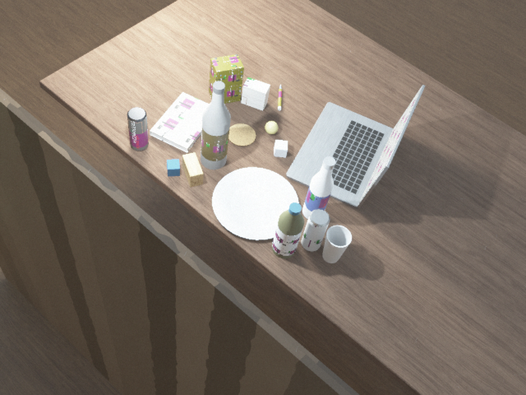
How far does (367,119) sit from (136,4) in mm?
2013

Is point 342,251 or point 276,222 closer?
point 342,251

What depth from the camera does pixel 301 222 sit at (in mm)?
1492

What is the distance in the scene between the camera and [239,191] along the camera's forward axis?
1.706 m

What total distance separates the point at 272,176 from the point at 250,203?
0.113 metres

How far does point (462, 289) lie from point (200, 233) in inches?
50.46

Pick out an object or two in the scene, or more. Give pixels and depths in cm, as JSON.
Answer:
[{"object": "book", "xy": [181, 123], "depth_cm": 180.4}, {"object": "plate", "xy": [252, 202], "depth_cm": 169.0}]

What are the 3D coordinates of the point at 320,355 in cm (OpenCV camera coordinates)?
(22.3, 61.7, 235.3)

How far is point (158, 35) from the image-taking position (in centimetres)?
203.7

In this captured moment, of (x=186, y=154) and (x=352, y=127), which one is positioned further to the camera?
(x=352, y=127)

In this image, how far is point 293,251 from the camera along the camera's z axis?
1.588m

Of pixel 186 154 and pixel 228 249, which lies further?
pixel 228 249

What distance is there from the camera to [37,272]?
187.1cm

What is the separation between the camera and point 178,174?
1.708 meters

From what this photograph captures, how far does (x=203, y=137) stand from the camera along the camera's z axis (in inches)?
65.00

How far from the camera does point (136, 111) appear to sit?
1659mm

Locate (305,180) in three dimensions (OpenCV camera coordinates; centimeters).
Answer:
(12.2, -4.9, 174.4)

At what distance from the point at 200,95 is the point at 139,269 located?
88.2 cm
